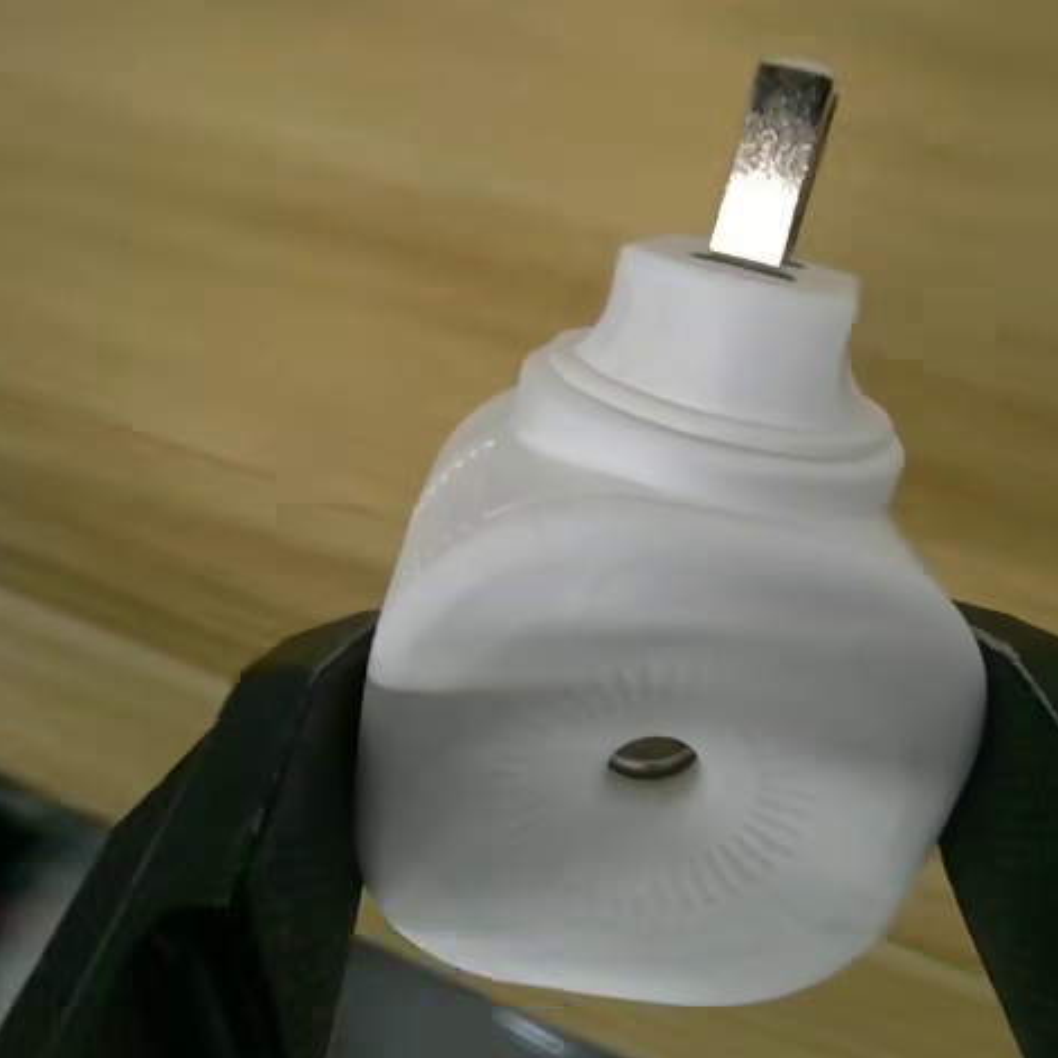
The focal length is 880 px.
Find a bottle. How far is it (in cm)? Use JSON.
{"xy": [670, 719], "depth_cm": 7.9}
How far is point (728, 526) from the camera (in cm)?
7.1
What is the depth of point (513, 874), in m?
0.086
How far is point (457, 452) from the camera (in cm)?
8.7
